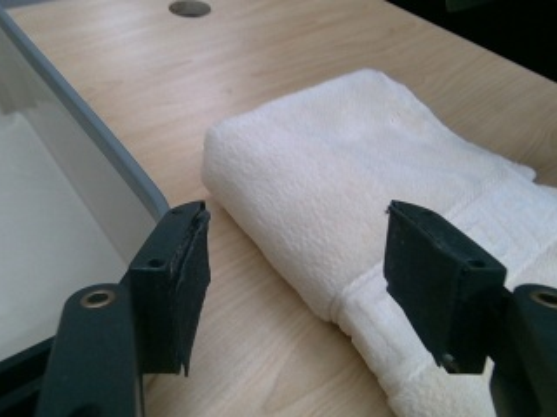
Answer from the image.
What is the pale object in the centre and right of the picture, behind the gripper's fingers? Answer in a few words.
a folded white towel
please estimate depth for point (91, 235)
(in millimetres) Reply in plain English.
The estimated depth of point (91, 235) from the camera is 215 millimeters.
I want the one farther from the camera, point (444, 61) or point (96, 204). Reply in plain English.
Measured from the camera, the farther of point (444, 61) and point (96, 204) is point (444, 61).
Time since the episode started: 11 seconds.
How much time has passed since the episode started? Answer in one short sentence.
11 seconds have passed since the episode started.
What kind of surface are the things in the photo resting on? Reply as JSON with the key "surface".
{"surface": "light wood-grain tabletop"}
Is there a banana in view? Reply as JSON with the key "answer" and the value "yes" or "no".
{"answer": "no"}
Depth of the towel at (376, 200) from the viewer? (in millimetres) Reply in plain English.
The distance from the camera to the towel at (376, 200) is 190 millimeters.
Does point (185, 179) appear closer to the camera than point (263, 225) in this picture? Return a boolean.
False
